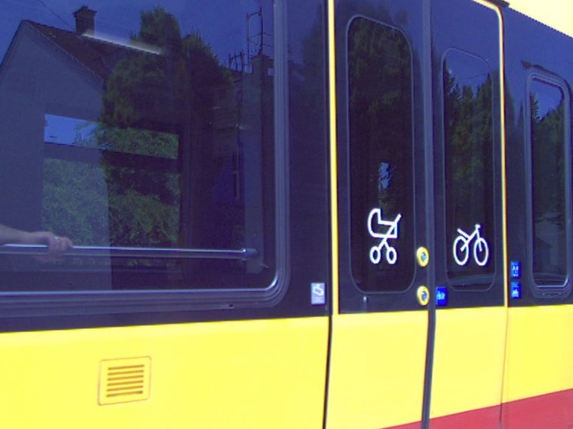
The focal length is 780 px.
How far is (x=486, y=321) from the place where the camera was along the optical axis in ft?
13.9

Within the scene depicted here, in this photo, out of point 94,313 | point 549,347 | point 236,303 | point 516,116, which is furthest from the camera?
point 516,116

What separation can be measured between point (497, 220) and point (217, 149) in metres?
1.98

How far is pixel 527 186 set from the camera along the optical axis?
180 inches

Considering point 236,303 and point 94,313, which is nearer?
point 94,313

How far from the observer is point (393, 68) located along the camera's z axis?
12.1ft

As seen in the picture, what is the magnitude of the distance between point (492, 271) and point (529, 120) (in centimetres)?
87

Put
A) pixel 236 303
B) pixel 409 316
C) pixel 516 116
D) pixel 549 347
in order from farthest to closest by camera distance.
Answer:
pixel 516 116
pixel 549 347
pixel 409 316
pixel 236 303

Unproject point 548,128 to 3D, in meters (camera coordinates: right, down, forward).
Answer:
(1.55, -0.49, 5.10)

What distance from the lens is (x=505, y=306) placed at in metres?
4.42

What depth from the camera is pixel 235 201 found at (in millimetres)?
2966

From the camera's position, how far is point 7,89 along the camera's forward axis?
481 centimetres

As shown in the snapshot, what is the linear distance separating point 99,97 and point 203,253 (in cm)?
207

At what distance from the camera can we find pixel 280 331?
3039mm

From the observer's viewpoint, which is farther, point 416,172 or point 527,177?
point 527,177

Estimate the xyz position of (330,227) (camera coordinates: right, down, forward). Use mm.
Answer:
(171, 55, 3298)

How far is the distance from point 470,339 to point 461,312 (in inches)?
7.3

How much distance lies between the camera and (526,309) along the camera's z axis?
4.58 metres

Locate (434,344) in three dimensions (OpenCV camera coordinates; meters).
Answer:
(0.69, 0.60, 3.86)

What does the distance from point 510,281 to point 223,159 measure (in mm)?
2139

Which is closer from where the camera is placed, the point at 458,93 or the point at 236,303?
the point at 236,303

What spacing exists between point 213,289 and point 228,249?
0.66 ft

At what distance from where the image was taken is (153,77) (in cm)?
366
